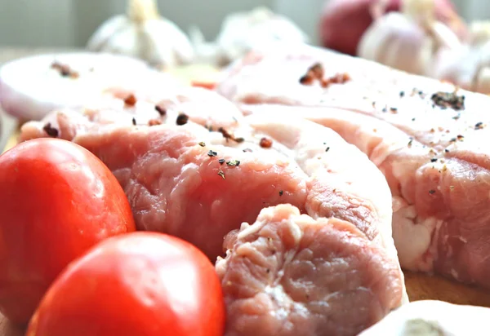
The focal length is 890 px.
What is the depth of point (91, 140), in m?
0.328
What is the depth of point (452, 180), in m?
0.316
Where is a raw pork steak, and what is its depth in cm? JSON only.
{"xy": [236, 177], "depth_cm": 30.0}
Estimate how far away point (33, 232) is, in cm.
27.2
